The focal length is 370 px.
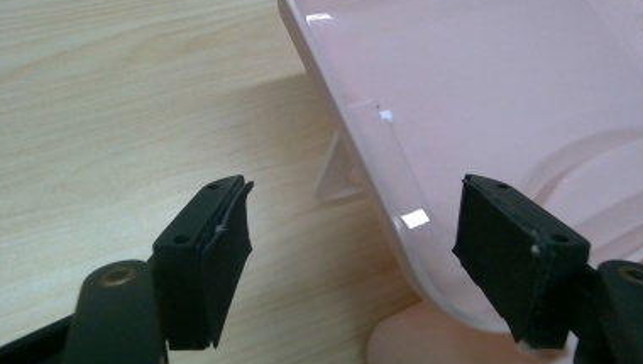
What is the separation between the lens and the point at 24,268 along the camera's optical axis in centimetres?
17.9

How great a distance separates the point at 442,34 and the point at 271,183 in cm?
12.2

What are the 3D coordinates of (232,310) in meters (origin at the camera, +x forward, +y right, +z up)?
(0.198, -0.048, -0.069)

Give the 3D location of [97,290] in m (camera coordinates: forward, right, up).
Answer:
(0.062, -0.038, -0.018)

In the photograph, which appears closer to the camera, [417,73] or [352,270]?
[417,73]

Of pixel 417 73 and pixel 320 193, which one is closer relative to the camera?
pixel 417 73

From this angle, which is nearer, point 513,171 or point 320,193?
point 513,171

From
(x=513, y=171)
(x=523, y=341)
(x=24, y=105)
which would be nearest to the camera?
(x=523, y=341)

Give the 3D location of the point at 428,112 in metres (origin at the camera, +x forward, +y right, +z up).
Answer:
(0.167, 0.049, 0.032)

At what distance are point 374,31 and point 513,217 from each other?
0.404ft

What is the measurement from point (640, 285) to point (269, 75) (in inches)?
8.24

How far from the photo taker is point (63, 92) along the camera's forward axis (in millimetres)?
200

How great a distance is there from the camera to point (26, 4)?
20.5 centimetres

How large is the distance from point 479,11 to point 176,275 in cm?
19.2

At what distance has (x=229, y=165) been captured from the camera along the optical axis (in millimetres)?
214

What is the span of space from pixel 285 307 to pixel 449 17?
0.175 meters

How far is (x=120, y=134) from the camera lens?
7.98 inches

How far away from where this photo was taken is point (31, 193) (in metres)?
0.186

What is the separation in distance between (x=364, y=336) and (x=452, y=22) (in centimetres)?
17.6

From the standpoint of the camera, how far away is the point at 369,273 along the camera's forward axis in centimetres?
22.1

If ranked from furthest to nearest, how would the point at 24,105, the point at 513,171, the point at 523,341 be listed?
the point at 24,105, the point at 513,171, the point at 523,341

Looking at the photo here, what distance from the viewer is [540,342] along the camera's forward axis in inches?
2.92

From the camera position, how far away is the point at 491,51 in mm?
183
